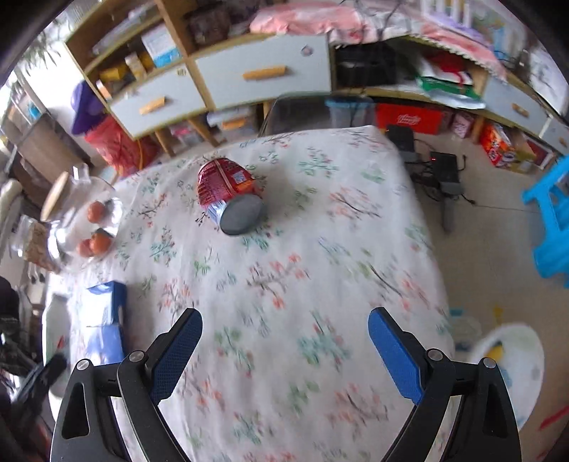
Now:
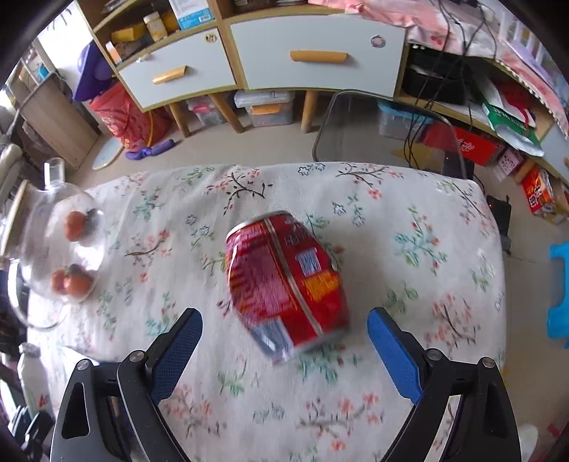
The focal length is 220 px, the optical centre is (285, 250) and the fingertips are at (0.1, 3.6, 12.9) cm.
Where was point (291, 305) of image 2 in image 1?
[228, 193]
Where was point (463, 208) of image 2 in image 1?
[352, 140]
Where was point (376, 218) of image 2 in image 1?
[286, 157]
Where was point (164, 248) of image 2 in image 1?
[163, 203]
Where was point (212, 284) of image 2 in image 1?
[192, 211]
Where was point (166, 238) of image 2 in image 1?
[165, 197]
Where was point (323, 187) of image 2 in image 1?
[254, 150]
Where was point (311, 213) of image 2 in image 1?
[247, 164]
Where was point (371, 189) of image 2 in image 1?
[283, 144]
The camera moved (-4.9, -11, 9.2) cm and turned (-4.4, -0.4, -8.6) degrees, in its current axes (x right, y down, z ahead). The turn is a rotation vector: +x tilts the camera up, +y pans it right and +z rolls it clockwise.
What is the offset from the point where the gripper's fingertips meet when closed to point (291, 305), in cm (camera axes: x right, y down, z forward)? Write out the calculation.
Same point in image 1: (228, 193)
Lens distortion: small
Corrected for the turn = (228, 193) rotated by (4.4, 0.4, 8.6) degrees = (239, 167)
Parallax in y = 167 - 305 = -138 px
Pixels from centre = 167 - 250 = -83 px
Depth = (focal length × move down - pixels from centre × move ahead) / parallax = (220 × (-11) - (-83) × 9.2) / (-138) = (-2420 - (-763.6)) / (-138) = -1656.4 / (-138) = 12.0 cm
Right of the camera = (x - centre x) × depth / focal length = (291 - 285) × 12.0 / 220 = 0.3 cm
Down from the camera = (y - centre y) × depth / focal length = (305 - 250) × 12.0 / 220 = 3.0 cm
From the fingertips = (right, down, depth) - fingertips = (0.3, 3.0, 12.0) - (0.1, 3.6, 12.9) = (0.2, -0.6, -0.9) cm
Between the fingers? yes
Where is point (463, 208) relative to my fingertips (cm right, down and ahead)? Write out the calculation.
Same point in image 1: (352, 140)
Lens distortion: too large to triangulate
Depth by eye ≈ 15.0 cm
Right of the camera ≈ 16.3 cm
Down from the camera ≈ -3.9 cm
From the fingertips = (right, down, depth) - fingertips = (16.3, -3.9, 15.0) - (0.1, 3.6, 12.9) = (16.2, -7.5, 2.1) cm
Between the fingers? no
